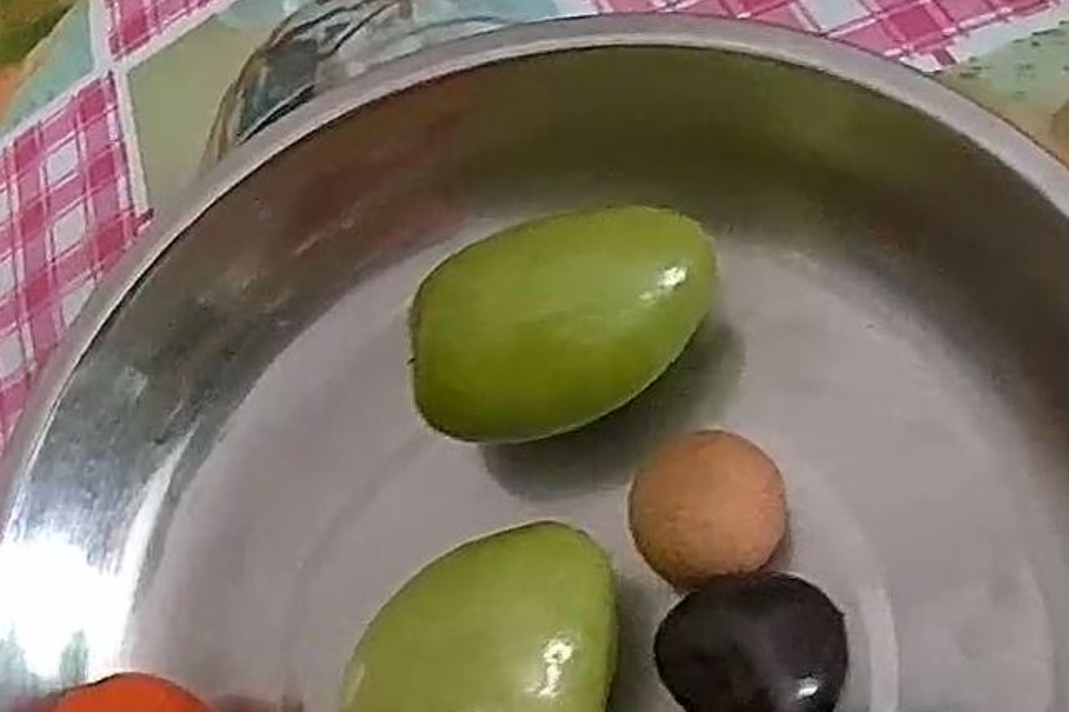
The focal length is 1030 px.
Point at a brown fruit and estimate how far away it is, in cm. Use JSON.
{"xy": [711, 514], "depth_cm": 15.3}
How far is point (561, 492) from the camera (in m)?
0.183
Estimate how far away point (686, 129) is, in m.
0.178
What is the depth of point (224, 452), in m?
0.196
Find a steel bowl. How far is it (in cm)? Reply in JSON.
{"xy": [1018, 447], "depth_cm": 16.2}
